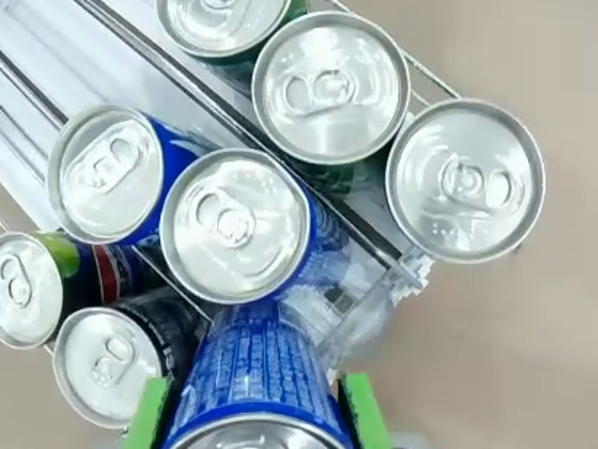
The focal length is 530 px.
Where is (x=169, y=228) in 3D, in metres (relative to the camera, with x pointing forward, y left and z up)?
(0.174, 0.044, -0.001)

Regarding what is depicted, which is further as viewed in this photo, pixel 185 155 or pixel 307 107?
pixel 185 155

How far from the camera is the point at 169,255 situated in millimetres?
174

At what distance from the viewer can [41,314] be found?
0.675 feet

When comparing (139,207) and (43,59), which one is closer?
(139,207)

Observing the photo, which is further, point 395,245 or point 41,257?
point 395,245

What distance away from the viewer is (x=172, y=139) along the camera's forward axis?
189 mm

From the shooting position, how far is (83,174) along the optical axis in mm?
183

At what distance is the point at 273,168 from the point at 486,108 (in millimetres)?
73

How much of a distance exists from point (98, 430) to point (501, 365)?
0.28m

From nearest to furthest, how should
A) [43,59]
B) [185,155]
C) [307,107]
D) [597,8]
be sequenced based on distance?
[307,107] < [185,155] < [597,8] < [43,59]

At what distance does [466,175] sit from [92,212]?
5.15 inches

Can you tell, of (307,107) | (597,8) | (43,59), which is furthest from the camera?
(43,59)

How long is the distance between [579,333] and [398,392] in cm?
12.0

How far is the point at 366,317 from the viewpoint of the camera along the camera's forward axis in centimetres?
29.5

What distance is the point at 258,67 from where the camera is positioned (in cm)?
16.9

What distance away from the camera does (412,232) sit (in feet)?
0.53

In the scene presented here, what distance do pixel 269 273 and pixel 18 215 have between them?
10.19 inches

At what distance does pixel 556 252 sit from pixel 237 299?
0.698ft

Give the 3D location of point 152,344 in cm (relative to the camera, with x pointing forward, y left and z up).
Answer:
(19.6, 5.7, -4.7)

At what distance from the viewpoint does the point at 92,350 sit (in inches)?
7.88

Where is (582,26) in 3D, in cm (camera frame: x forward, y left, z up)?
(28.4, -18.2, 12.5)

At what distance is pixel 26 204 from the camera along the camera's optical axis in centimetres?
33.6
